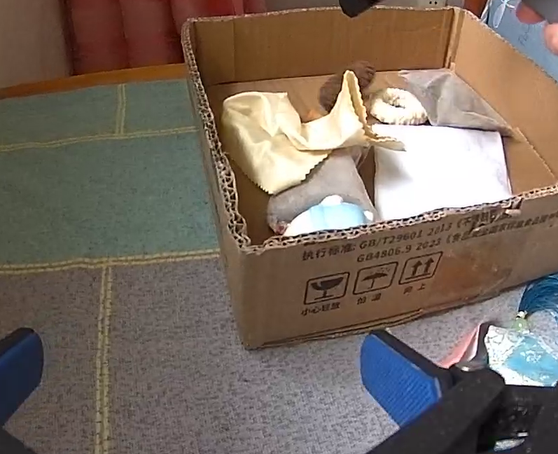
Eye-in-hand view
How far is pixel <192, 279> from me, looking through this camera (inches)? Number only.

11.5

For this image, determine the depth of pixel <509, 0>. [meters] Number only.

1.023

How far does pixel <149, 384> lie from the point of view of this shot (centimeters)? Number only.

24.4

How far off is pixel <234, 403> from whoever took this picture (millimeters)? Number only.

241

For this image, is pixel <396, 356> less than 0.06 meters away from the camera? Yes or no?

no

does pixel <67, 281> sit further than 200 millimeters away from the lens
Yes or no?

yes

